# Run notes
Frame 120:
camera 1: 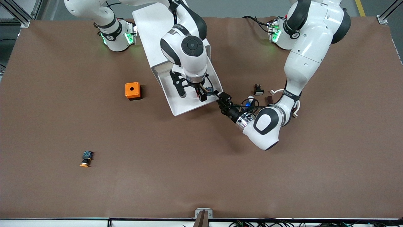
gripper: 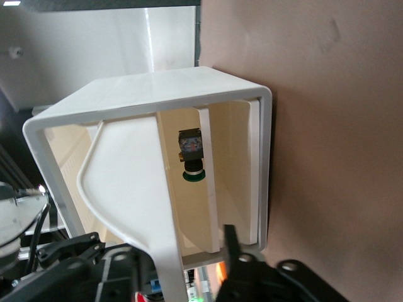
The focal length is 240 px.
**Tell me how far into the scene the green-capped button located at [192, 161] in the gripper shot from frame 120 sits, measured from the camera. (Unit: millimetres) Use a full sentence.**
The green-capped button located at [192, 161] in the gripper shot from frame 120 appears at a camera distance of 375mm.

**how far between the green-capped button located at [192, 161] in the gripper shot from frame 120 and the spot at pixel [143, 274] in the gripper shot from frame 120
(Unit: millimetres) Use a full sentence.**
The estimated distance from the spot at pixel [143, 274] in the gripper shot from frame 120 to the green-capped button located at [192, 161] in the gripper shot from frame 120 is 248mm.

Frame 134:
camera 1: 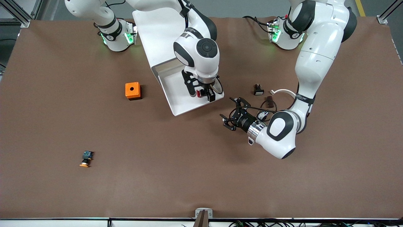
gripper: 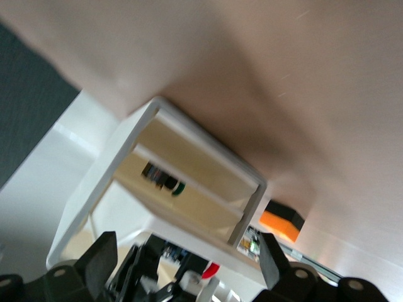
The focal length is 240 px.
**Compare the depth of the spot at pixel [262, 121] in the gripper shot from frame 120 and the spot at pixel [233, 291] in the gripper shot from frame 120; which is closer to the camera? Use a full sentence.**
Comparing the spot at pixel [262, 121] in the gripper shot from frame 120 and the spot at pixel [233, 291] in the gripper shot from frame 120, the smaller distance from the camera belongs to the spot at pixel [233, 291] in the gripper shot from frame 120.

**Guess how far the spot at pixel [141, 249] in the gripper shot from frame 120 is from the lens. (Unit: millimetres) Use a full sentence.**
The spot at pixel [141, 249] in the gripper shot from frame 120 has a depth from the camera of 131mm.

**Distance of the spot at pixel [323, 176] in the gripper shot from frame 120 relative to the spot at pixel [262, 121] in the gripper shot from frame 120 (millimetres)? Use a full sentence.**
The vector from the spot at pixel [262, 121] in the gripper shot from frame 120 to the spot at pixel [323, 176] in the gripper shot from frame 120 has a length of 110mm.

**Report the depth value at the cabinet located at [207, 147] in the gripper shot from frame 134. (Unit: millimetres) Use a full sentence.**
The z-distance from the camera to the cabinet located at [207, 147] in the gripper shot from frame 134 is 437mm.

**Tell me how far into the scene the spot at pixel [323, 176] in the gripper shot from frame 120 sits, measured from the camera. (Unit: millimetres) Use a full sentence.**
The estimated depth of the spot at pixel [323, 176] in the gripper shot from frame 120 from the camera is 240mm.

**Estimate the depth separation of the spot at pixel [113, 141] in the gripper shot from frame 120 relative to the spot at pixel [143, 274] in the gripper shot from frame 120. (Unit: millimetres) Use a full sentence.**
The additional distance from the camera to the spot at pixel [113, 141] in the gripper shot from frame 120, beyond the spot at pixel [143, 274] in the gripper shot from frame 120, is 103mm.

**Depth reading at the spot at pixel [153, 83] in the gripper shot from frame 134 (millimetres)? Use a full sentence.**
From the look of it, the spot at pixel [153, 83] in the gripper shot from frame 134 is 374mm from the camera.

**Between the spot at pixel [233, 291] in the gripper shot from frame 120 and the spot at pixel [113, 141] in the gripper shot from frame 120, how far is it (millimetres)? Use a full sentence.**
The spot at pixel [113, 141] in the gripper shot from frame 120 and the spot at pixel [233, 291] in the gripper shot from frame 120 sit about 190mm from each other.

